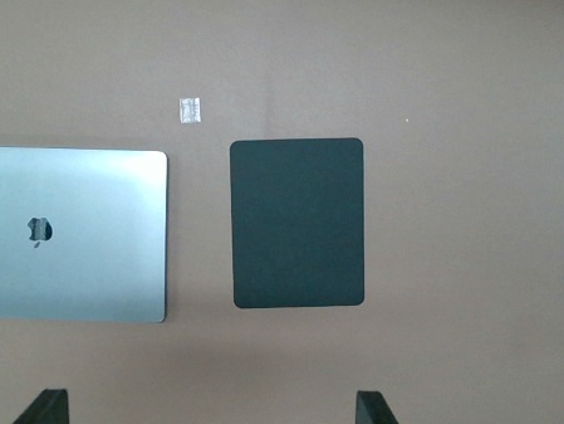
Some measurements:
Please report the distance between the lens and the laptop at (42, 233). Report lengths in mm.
571
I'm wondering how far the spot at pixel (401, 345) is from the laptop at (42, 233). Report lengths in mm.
466
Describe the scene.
A plain brownish surface is seen from above, with a silver laptop partly in view on the left and a dark rectangular pad near the middle. A small, shiny silvery square lies above and between them. Two dark gripper tips show at the bottom edge.
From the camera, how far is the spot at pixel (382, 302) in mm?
616
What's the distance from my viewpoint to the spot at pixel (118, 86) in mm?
576
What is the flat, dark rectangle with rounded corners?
It looks like a mouse pad.
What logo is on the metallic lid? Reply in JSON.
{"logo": "apple with a bite taken out"}
